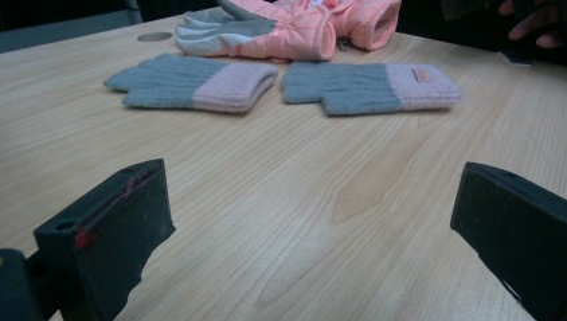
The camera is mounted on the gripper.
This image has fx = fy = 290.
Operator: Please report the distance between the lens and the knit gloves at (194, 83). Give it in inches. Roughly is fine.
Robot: about 11 in
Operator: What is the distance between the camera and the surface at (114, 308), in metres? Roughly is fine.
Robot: about 0.07 m
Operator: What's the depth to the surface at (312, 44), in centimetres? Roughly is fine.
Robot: about 31 cm
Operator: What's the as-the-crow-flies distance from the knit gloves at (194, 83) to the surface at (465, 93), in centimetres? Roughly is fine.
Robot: about 26 cm
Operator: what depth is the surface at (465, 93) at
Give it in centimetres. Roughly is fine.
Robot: about 29 cm
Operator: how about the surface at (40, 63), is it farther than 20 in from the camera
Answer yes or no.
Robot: no
